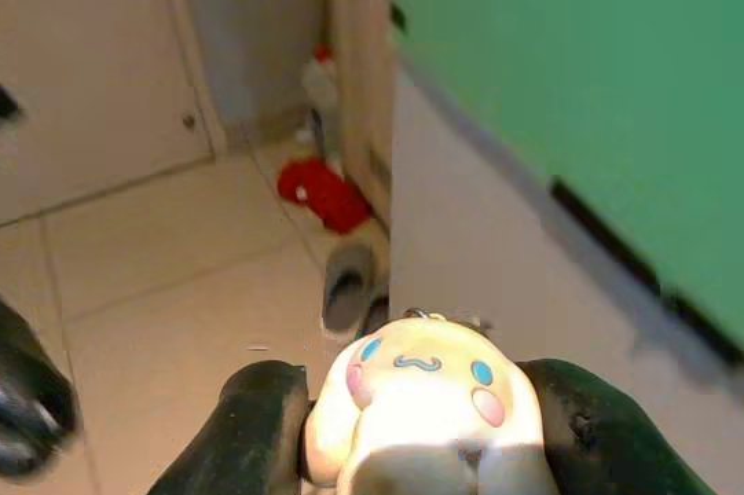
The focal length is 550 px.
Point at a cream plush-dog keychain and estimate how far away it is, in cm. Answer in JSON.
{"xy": [422, 425], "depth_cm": 7.3}
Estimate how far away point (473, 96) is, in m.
0.42
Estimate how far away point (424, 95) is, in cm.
51.3
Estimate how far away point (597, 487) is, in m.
0.07
